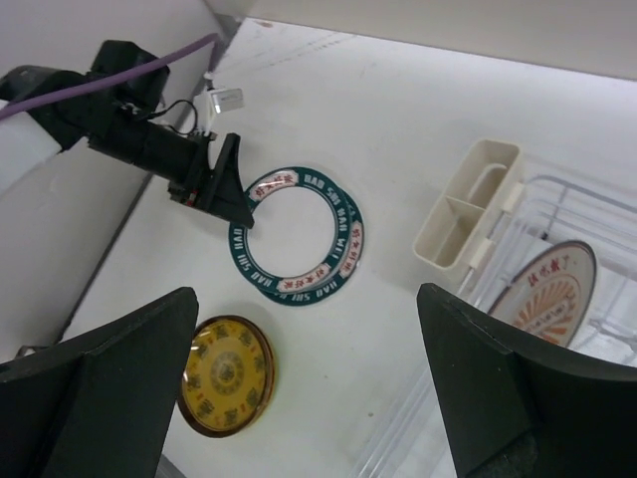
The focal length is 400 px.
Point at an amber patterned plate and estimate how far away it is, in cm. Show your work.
Pixel: (229, 373)
Edge pixels: (213, 436), (245, 320)
Size in the image = √((245 − 213)² + (436 − 320)²) = 120 px
Actual size ≈ 14.8 cm
Distance = focal length × actual size ÷ size in the image = 400 × 14.8 ÷ 120 = 49.3 cm
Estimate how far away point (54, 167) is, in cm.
63.9
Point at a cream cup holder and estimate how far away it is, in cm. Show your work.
Pixel: (485, 188)
Edge pixels: (442, 195), (494, 224)
Size in the image = √((494 − 442)² + (224 − 195)²) = 60 px
Actual size ≈ 5.1 cm
Distance = focal length × actual size ÷ size in the image = 400 × 5.1 ÷ 60 = 34.0 cm
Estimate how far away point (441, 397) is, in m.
0.121
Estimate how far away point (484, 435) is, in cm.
8.9
